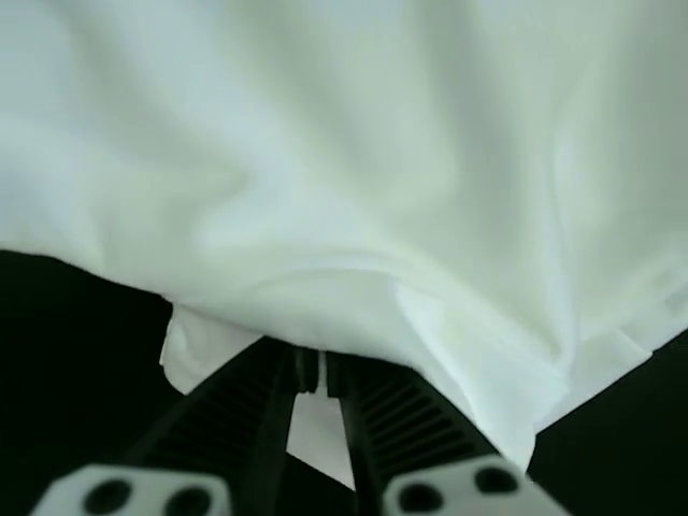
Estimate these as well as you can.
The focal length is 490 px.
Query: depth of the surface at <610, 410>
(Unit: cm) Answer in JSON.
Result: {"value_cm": 16.8}
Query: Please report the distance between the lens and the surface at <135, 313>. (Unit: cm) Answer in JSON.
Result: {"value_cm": 15.3}
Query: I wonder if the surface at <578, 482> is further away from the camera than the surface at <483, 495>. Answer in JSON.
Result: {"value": true}
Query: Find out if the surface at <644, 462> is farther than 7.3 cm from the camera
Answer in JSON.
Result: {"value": true}
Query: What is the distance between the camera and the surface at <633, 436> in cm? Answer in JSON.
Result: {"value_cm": 17.4}
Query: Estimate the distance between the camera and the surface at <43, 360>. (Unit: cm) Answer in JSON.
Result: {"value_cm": 16.3}
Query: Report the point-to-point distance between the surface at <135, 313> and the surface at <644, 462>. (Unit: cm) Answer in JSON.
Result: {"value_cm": 18.7}
